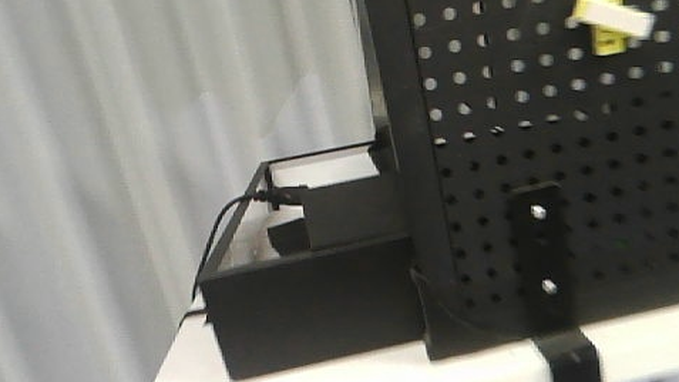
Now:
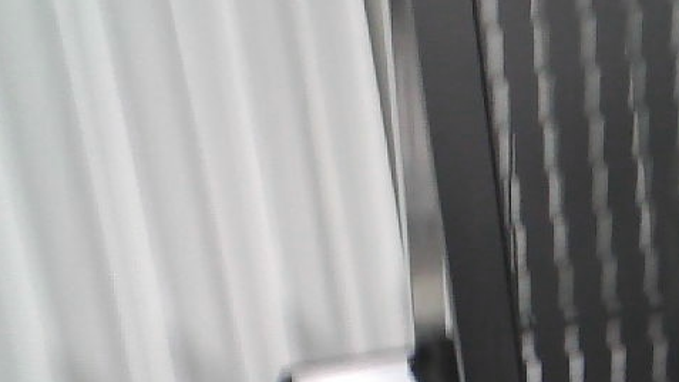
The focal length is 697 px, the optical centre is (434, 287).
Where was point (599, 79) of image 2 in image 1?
out of view
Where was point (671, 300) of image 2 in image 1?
[521, 22]
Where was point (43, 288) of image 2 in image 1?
[38, 114]
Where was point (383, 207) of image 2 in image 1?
[344, 20]
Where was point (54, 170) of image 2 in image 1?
out of view
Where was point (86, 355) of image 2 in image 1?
[86, 174]
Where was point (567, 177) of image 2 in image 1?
out of view
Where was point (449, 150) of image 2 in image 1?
out of view
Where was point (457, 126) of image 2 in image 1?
out of view
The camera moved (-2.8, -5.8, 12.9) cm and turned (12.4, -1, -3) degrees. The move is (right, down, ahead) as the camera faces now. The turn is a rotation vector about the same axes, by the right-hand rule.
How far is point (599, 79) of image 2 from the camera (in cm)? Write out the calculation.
In image 1: out of view, so can't triangulate
Depth ≈ 23.9 cm
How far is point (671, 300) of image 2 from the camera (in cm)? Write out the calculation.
In image 1: (521, 22)
Lens distortion: small
Corrected for the turn = (521, 22) rotated by (-12.4, 1, 3) degrees = (538, 188)
Disparity in x = 538 - 671 = -133 px
Pixels from centre = 538 - 434 = 104 px
Depth = (focal length * move right - pixels from centre * move ahead) / disparity = (697 * (-2.8) - 104 * 12.9) / (-133) = (-1951.6 - 1341.6) / (-133) = -3293.2 / (-133) = 24.8 cm
